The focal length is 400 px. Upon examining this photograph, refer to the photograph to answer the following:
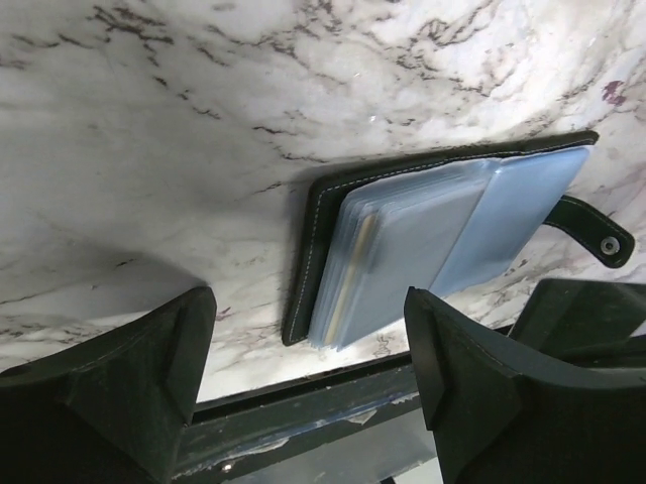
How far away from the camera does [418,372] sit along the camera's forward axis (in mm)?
134

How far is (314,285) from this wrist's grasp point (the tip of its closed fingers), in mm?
15

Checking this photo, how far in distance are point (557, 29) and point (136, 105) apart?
137 mm

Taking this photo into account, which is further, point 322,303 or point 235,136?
point 322,303

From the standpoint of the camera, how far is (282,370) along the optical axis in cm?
23.1

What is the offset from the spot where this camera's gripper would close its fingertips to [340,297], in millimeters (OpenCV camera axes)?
(13, 2, 15)

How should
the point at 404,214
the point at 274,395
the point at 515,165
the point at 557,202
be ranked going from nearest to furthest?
the point at 404,214, the point at 515,165, the point at 557,202, the point at 274,395

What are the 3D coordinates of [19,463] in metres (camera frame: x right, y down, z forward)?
(-0.046, 0.033, 0.059)

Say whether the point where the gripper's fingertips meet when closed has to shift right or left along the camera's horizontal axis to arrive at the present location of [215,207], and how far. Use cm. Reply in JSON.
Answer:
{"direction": "left", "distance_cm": 2.8}

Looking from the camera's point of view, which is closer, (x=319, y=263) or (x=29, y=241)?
(x=29, y=241)

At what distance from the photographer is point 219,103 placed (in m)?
0.100

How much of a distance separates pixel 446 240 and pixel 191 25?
13.1 centimetres

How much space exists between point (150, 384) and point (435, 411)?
77mm

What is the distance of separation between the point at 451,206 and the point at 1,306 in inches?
6.03

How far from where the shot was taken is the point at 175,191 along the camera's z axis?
0.369 ft

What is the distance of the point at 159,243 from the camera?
0.124m

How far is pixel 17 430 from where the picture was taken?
0.056 m

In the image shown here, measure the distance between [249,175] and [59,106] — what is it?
5.1 centimetres

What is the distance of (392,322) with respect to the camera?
208 mm

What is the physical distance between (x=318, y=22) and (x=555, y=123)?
129 mm

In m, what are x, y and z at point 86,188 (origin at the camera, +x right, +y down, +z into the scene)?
(-0.061, -0.015, 0.100)

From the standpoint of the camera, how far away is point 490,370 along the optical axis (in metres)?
0.075

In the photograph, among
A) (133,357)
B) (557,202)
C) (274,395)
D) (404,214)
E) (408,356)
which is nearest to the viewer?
(133,357)

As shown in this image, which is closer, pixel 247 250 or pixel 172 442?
pixel 172 442

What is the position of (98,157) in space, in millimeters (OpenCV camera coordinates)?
(-56, -22, 96)

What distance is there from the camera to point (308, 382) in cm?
27.1

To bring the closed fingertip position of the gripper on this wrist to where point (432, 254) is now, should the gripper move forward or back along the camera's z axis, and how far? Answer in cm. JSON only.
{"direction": "forward", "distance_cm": 2.8}
